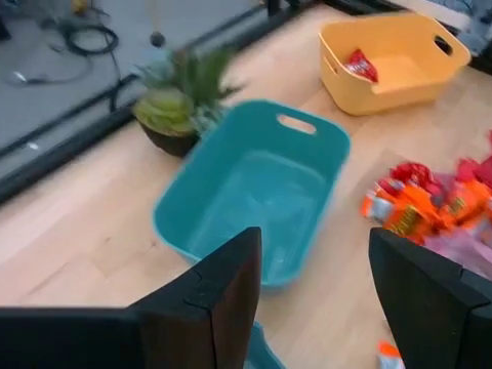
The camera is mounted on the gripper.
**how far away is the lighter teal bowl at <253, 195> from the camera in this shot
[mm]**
403

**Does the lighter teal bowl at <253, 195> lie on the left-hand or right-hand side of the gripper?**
left

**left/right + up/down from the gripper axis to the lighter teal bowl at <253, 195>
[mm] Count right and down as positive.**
-51, 91

